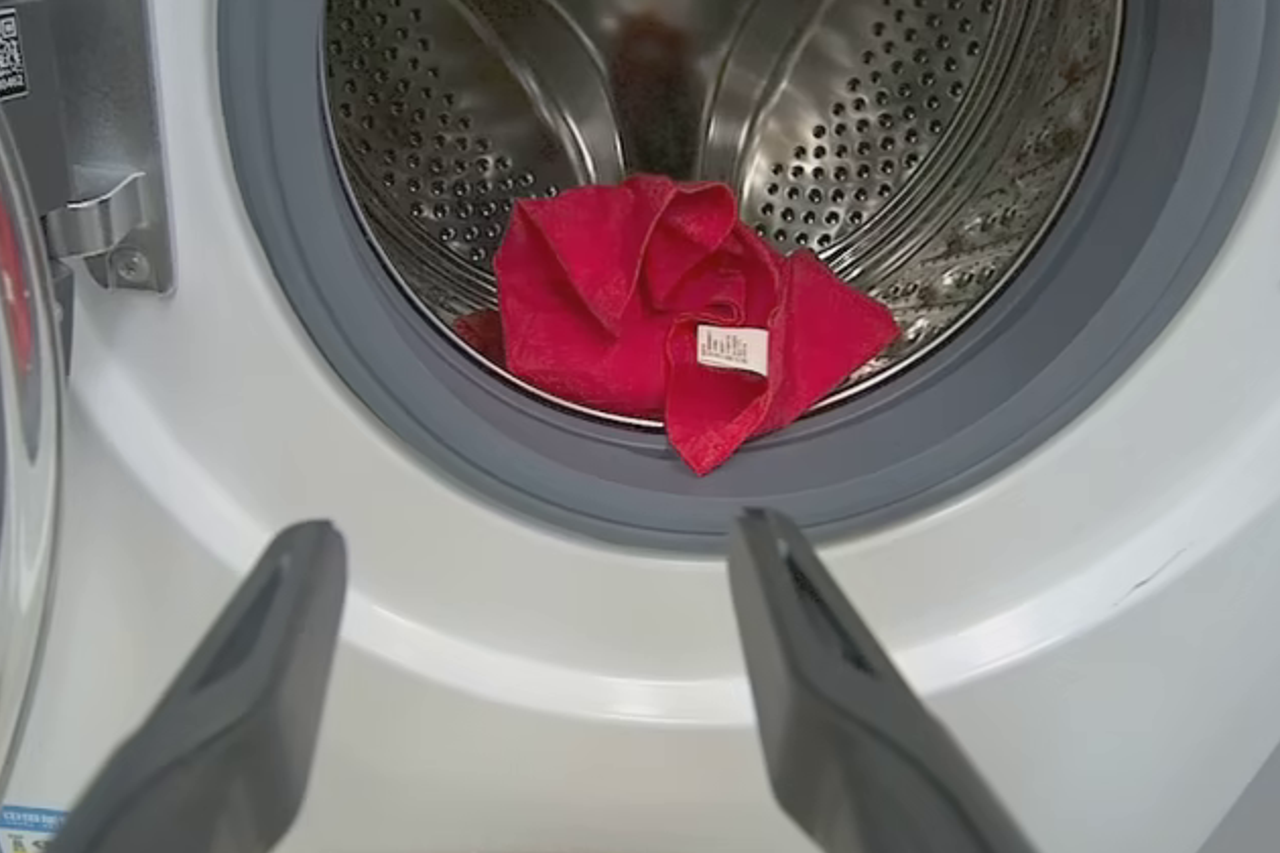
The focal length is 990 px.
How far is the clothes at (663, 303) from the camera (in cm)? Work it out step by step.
Actual size ≈ 15.5 cm
Edges: (510, 223), (830, 391)
Apparent size = √((830 - 510)² + (391 - 223)²) = 361 px
Depth = focal length · actual size / apparent size = 990 · 15.5 / 361 = 42.5 cm
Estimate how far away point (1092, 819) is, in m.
0.437
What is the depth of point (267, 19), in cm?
26.9
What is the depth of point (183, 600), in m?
0.349
